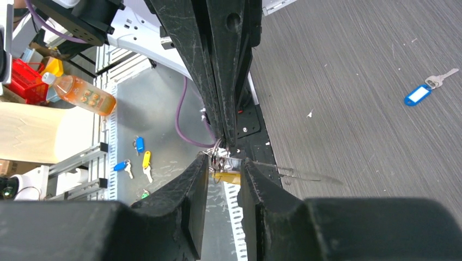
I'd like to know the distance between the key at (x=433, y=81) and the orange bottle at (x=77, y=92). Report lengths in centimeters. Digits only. 84.5
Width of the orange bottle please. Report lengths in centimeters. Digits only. 7.6
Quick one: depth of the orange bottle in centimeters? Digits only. 67.0
